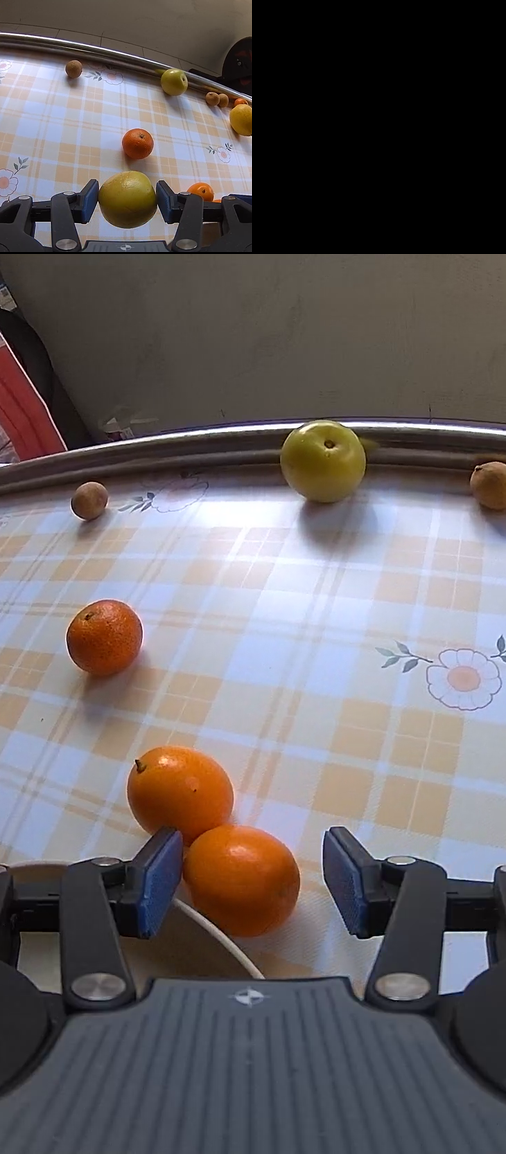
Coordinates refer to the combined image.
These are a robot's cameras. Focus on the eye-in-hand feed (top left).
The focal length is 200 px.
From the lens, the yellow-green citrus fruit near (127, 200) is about 12.8 cm away.
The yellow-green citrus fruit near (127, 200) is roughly 4.0 cm across.
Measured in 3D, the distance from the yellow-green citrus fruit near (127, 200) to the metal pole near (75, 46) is 27.6 cm.
